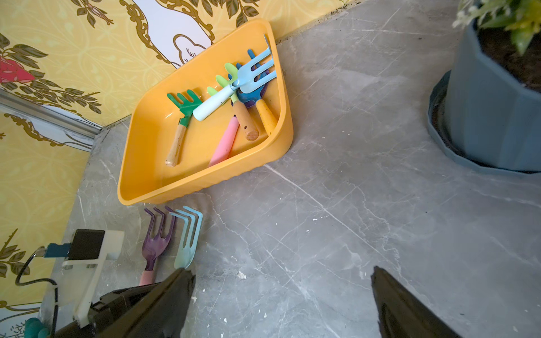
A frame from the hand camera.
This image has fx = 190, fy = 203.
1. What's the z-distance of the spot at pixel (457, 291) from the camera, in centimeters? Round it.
About 18 cm
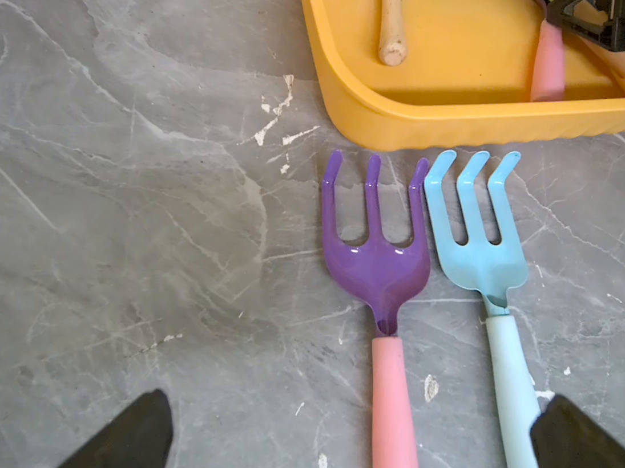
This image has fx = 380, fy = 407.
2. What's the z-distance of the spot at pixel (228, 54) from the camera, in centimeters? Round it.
About 27 cm
